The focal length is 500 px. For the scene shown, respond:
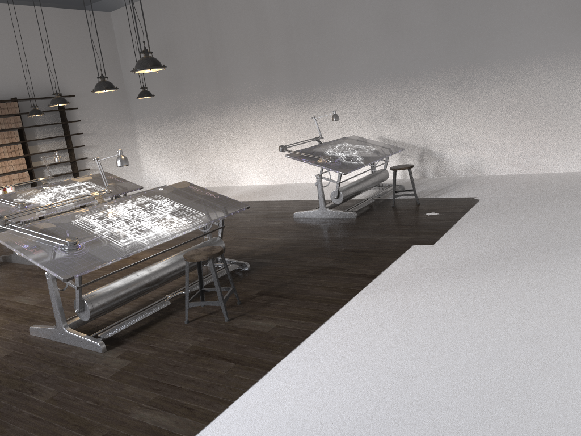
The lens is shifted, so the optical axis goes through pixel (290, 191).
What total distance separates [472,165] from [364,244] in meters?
3.71

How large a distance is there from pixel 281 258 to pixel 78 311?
2.13 m

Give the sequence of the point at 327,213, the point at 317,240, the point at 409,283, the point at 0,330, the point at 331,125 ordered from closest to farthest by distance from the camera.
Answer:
the point at 409,283 → the point at 0,330 → the point at 317,240 → the point at 327,213 → the point at 331,125

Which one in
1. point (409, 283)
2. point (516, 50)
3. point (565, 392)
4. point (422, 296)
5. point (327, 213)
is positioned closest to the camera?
point (565, 392)

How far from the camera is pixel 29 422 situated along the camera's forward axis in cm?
286

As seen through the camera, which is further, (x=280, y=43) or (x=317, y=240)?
(x=280, y=43)

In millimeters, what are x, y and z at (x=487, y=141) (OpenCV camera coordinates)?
(3109, -792, 7947)

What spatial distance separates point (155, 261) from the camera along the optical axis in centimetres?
586

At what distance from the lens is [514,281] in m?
3.83

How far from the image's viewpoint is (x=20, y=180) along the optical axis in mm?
9917

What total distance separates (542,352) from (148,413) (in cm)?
222

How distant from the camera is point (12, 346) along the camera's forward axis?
158 inches

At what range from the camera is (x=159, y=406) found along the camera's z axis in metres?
2.84

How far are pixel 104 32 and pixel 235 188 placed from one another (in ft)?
16.5

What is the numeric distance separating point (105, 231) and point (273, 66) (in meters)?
6.44

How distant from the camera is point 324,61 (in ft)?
30.2

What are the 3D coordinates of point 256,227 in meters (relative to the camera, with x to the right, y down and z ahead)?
(-0.47, 0.48, 6.82)

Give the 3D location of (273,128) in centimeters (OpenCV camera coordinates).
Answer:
(-34, -129, 1015)

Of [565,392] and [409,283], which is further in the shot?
[409,283]

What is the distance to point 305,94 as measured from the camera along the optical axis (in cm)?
957

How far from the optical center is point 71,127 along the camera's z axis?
11113mm

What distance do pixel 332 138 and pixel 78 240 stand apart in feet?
20.6

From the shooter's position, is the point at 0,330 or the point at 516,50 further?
the point at 516,50
